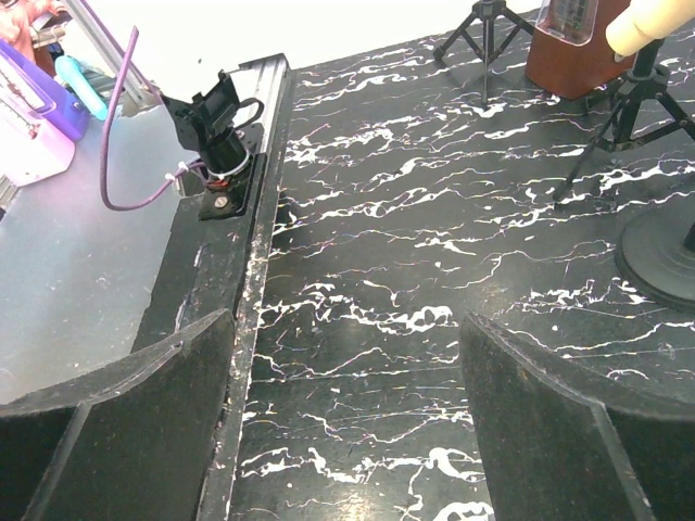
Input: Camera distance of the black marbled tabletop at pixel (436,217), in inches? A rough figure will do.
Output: 19 in
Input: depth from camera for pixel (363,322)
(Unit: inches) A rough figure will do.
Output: 17 in
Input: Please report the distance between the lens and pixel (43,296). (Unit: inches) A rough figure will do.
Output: 23 in
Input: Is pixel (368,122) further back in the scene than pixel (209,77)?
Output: yes
